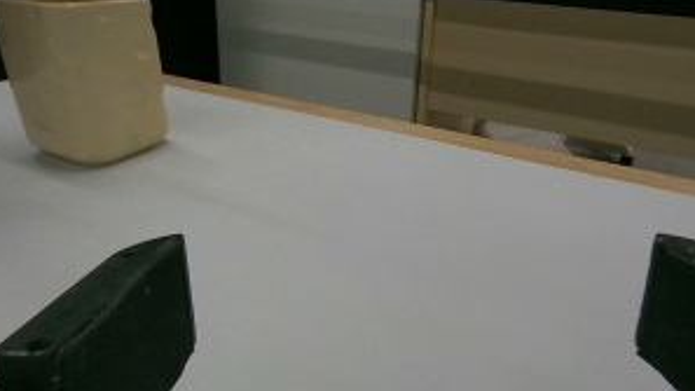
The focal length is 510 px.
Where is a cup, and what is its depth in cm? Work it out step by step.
Pixel: (83, 73)
Endpoints: (10, 86), (160, 61)
Apparent span = √((160 - 10)² + (86 - 61)²) = 152 px
Physical span ≈ 10.2 cm
Distance from the camera = focal length × physical span / apparent span = 510 × 10.2 / 152 = 34.2 cm
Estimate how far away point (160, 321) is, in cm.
8.5
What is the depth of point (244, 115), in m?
0.485
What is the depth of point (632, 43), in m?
1.242
